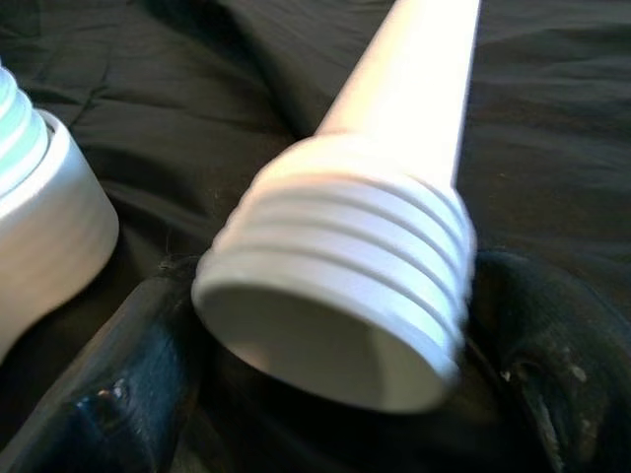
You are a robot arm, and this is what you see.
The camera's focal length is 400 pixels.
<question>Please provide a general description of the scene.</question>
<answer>A white, hollow object with a ridged, wide end and a narrower shaft is seen between two dark gripper fingers. Another white object with a ridged part is partly visible at the left edge. A dark, creased cloth lies behind them.</answer>
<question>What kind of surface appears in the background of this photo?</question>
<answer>The background is a dark, wrinkled fabric-like surface.</answer>
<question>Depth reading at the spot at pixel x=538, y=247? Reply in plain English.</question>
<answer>Roughly 4.0 in from the viewpoint.</answer>
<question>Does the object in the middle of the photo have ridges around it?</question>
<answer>Yes, it has ridges.</answer>
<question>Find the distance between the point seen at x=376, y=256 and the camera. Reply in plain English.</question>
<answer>The camera is 2.3 in from the point seen at x=376, y=256.</answer>
